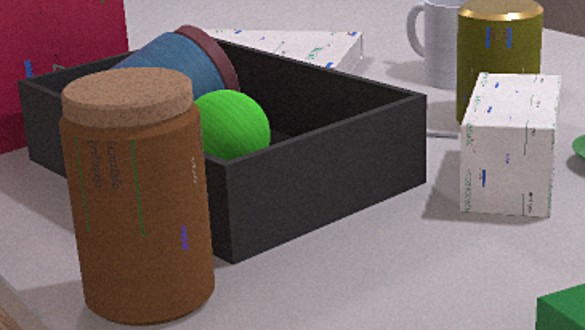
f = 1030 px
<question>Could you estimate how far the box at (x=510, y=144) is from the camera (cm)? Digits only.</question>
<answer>75.6</answer>
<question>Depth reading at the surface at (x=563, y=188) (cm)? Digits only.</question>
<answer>81.9</answer>
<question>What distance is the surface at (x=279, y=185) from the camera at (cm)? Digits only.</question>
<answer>73.3</answer>
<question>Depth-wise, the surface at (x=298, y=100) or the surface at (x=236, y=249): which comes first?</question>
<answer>surface at (x=236, y=249)</answer>
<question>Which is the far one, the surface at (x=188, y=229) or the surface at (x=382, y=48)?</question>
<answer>surface at (x=382, y=48)</answer>
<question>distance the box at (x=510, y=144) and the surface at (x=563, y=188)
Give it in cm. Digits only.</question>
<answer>9.0</answer>
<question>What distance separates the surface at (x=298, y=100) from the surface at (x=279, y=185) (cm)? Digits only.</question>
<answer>20.7</answer>
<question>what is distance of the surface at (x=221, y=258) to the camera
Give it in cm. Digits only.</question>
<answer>73.2</answer>
